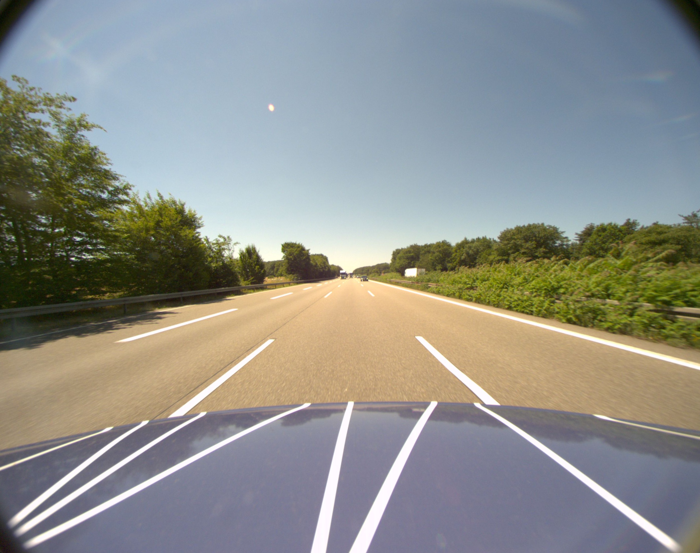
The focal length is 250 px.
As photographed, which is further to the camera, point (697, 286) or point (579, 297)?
point (579, 297)

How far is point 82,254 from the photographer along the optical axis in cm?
1165

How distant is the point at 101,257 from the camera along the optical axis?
14481 mm

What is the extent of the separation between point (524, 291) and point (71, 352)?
1397 cm

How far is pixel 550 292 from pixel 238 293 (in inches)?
928

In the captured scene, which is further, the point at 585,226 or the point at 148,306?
the point at 585,226

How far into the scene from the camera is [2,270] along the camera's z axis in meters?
8.98

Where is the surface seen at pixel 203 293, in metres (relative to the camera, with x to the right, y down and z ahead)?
(-10.93, 1.08, 18.21)

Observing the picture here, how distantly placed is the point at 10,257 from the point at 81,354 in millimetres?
8078

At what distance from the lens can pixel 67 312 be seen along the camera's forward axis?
9.38 meters

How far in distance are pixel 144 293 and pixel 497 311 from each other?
2115 centimetres

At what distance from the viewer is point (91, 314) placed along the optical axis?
39.5 feet

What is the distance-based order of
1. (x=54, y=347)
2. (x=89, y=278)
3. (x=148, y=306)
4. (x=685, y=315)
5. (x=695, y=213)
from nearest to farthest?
1. (x=685, y=315)
2. (x=54, y=347)
3. (x=89, y=278)
4. (x=148, y=306)
5. (x=695, y=213)

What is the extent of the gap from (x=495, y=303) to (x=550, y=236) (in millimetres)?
85806

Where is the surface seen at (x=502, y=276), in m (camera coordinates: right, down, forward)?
(7.02, -0.14, 11.41)

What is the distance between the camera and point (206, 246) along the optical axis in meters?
22.4

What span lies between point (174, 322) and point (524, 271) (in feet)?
46.3

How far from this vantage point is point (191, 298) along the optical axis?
1853 centimetres

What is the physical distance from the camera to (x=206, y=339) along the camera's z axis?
22.6 ft

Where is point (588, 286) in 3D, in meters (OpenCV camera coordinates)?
(6.86, 0.20, 7.12)

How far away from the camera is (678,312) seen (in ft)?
16.7

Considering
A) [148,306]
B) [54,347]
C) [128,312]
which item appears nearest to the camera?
[54,347]

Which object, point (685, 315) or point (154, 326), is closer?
point (685, 315)
